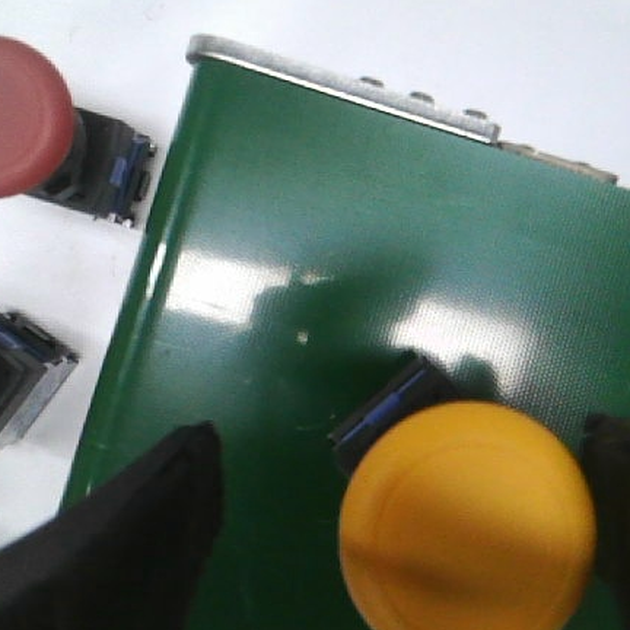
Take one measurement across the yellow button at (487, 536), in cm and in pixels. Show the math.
Actual span ≈ 3.9 cm
Edges: (339, 536), (595, 536)
Apparent span = 595 - 339 = 256 px
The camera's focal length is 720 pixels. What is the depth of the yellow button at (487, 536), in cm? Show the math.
Depth = focal length × actual span / apparent span = 720 × 3.9 / 256 = 11.0 cm
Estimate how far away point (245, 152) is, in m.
0.18
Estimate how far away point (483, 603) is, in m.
0.11
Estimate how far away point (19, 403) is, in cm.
21.4
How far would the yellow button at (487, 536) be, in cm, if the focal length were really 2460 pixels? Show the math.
Depth = focal length × actual span / apparent span = 2460 × 3.9 / 256 = 37.5 cm
